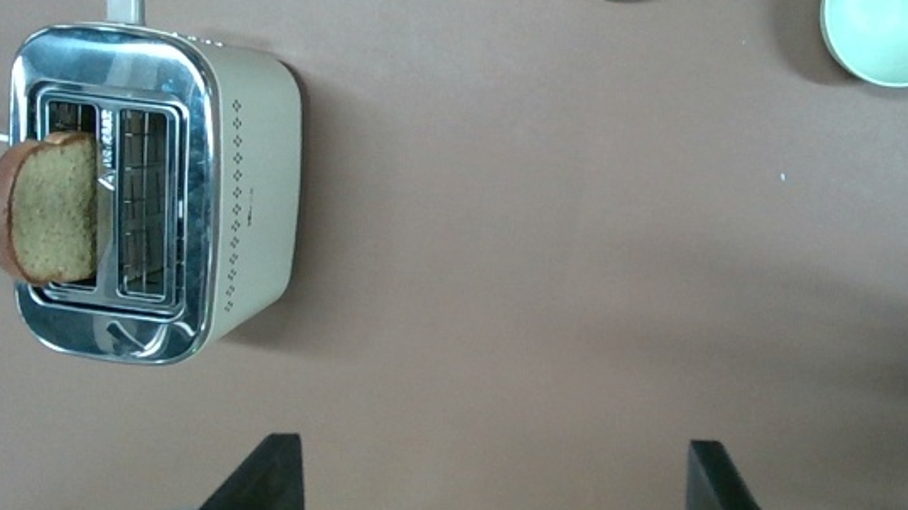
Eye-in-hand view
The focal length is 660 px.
Determine the lateral and vertical displacement of the end effector required to align it with the toaster at 161,211 in the tool frame. Reply in plain English.
Slide 10.7 inches to the left and 1.8 inches up.

How far ahead, along the approach direction, is the toaster at 161,211 from the gripper fingers? Reply in plain English.
About 12.8 inches along the axis.

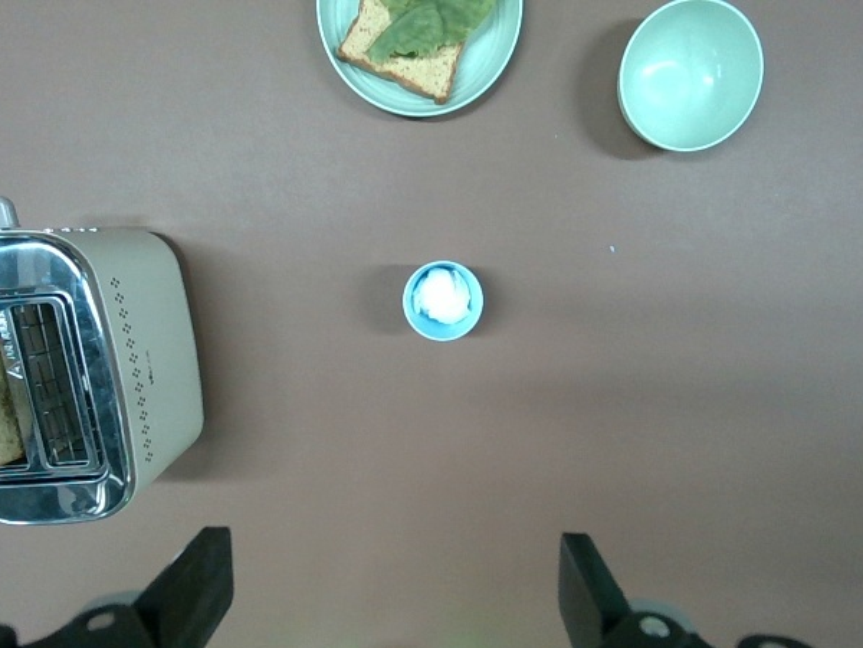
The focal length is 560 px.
Determine the lateral and vertical displacement of the end effector required to align it with the paler blue cup at 442,300 in the tool frame. Reply in plain English.
Slide 0.8 inches to the right and 3.1 inches up.

How far ahead, along the approach direction, is the paler blue cup at 442,300 from the gripper fingers? Reply in plain English.
About 17.1 inches along the axis.

